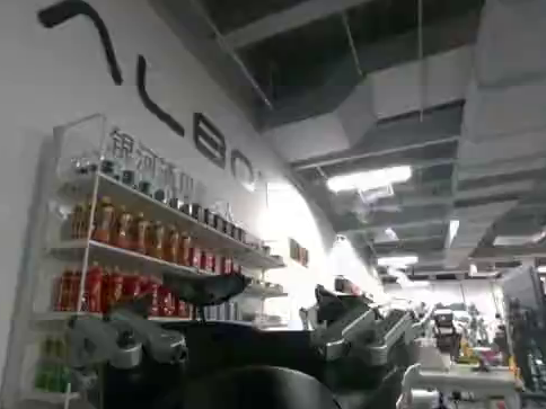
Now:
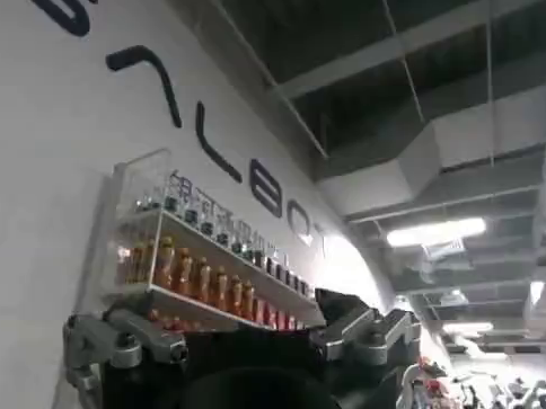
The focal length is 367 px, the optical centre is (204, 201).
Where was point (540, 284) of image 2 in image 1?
[457, 222]
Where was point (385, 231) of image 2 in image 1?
[326, 177]
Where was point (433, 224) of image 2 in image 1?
[374, 173]
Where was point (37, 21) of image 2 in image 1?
out of view
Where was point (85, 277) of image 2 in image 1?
[25, 234]
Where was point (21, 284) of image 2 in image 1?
out of view
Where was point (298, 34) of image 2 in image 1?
out of view
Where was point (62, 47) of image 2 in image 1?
out of view
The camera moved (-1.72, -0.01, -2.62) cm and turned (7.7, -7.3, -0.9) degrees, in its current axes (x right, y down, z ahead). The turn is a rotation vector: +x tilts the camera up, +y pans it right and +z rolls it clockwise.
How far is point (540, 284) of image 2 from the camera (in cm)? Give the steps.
Same point in image 1: (457, 222)
Lens distortion: small
With the camera's turn undone = (457, 222) rotated by (-7.7, 7.3, 0.9) degrees = (538, 282)
Shift in x = 538 − 540 = -2 px, too small to triangulate
Depth ≈ 308.6 cm
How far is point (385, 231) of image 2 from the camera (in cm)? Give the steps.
Same point in image 1: (326, 177)
Lens distortion: small
With the camera's turn undone = (326, 177) rotated by (-7.7, 7.3, 0.9) degrees = (381, 229)
Shift in x = 381 − 385 = -4 px, too small to triangulate
Depth ≈ 317.7 cm
